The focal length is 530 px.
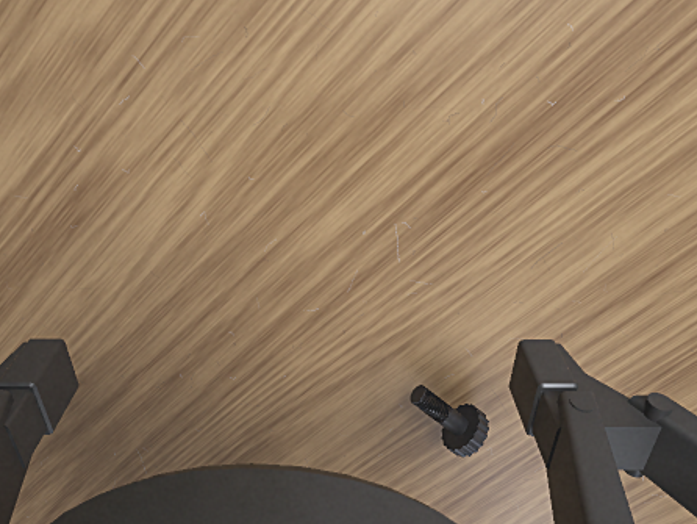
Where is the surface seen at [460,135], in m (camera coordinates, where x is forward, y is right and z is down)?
(0.162, 0.035, -0.039)

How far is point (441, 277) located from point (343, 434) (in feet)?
0.274

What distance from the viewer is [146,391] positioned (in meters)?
0.215

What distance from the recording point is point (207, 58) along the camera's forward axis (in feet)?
0.495

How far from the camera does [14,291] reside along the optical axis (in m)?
0.192

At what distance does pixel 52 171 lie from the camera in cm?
16.9

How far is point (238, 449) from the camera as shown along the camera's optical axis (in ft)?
0.757

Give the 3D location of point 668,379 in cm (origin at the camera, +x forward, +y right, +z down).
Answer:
(20.8, 12.1, 4.4)

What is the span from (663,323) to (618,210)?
2.01 inches

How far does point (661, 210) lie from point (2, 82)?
0.212 m

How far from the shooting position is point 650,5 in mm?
143

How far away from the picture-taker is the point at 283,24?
0.146 meters

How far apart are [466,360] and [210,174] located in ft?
0.383

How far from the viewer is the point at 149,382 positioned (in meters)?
0.213
